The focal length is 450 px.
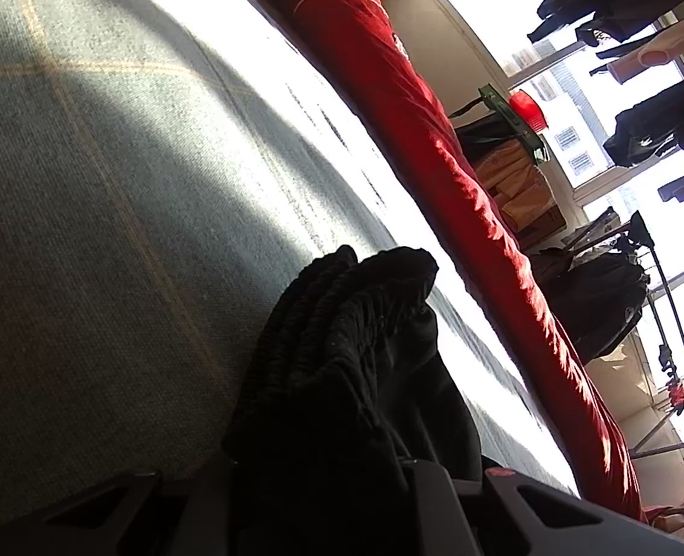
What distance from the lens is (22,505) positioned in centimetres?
6.8

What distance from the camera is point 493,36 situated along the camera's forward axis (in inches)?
87.15

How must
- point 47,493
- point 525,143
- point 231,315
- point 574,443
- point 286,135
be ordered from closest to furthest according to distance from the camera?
point 47,493, point 231,315, point 286,135, point 574,443, point 525,143

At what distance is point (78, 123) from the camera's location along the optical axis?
135 mm

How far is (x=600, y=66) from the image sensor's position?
1879mm

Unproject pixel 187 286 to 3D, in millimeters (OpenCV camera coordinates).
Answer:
(-52, 2, 145)

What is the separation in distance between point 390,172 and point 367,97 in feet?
0.680

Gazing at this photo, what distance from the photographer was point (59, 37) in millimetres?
144

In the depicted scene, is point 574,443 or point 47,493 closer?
point 47,493

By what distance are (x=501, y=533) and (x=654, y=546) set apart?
31mm

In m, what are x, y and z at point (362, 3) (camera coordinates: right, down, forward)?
(0.047, -0.579, 0.818)

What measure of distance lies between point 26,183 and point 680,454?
9.952 feet

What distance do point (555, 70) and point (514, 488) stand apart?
9.018 ft

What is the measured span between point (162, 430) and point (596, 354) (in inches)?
74.48

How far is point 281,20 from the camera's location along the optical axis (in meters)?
0.705

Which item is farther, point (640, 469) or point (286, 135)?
point (640, 469)

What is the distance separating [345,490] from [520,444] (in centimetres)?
46.1

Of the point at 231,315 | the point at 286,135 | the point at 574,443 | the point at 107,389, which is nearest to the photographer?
the point at 107,389

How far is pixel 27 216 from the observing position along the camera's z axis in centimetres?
10.2

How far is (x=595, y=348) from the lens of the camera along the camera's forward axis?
163.9 cm

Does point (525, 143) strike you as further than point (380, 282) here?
Yes

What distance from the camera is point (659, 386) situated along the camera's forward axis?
2.457 m

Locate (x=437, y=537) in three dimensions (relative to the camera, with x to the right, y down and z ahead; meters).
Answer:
(0.017, 0.043, 0.065)
